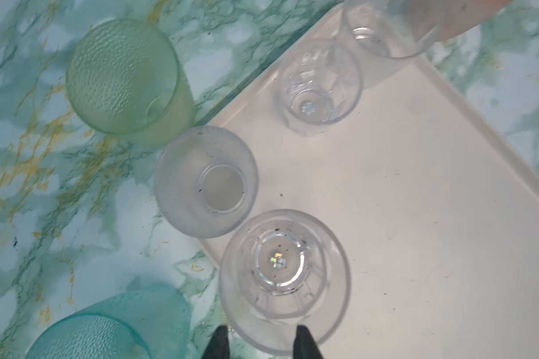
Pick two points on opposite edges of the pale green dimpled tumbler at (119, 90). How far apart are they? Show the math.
Actual span ≈ 7.7 cm
Edge pixels: (75, 111), (180, 63)
Apparent span = √((180 − 75)² + (111 − 63)²) = 115 px
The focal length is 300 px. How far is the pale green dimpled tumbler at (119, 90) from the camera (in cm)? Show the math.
Depth = focal length × actual span ÷ apparent span = 300 × 7.7 ÷ 115 = 20.1 cm
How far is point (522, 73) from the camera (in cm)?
29.6
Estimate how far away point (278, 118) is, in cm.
29.3
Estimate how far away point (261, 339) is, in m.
0.187
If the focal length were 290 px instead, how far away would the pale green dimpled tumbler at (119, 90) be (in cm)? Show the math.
Depth = focal length × actual span ÷ apparent span = 290 × 7.7 ÷ 115 = 19.4 cm
